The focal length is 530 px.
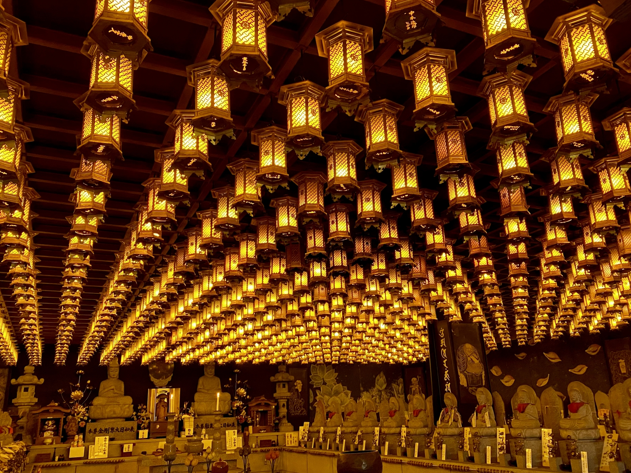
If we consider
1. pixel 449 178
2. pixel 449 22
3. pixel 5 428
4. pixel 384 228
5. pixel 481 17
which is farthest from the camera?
pixel 5 428

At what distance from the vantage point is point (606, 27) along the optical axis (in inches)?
166

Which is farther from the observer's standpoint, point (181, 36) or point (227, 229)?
point (227, 229)

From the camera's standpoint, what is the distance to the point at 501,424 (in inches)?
455

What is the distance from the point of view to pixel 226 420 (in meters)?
22.4

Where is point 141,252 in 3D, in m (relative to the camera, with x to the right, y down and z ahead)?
(-2.47, 0.23, 7.49)

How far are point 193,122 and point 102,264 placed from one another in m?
10.3

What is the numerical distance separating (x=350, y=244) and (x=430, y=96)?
6426 millimetres

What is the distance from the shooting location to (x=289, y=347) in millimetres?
20371

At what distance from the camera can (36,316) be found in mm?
16019

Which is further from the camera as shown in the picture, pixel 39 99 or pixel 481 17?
pixel 39 99

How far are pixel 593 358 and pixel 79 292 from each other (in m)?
24.2

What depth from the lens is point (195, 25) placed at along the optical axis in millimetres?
5073

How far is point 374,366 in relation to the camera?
3576 cm

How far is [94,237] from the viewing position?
7358 millimetres

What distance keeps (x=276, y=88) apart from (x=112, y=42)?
2523mm

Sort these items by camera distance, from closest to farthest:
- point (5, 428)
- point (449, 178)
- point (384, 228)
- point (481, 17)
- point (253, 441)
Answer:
point (481, 17)
point (449, 178)
point (384, 228)
point (5, 428)
point (253, 441)

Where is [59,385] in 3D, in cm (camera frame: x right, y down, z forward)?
(-1380, 801, 2853)

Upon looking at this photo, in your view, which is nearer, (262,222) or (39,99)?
(39,99)

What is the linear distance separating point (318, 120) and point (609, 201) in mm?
4250

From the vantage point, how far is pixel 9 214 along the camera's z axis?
646 centimetres

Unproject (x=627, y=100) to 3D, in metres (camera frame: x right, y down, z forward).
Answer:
(3.93, -1.72, 6.58)

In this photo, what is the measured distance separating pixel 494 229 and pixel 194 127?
844 centimetres
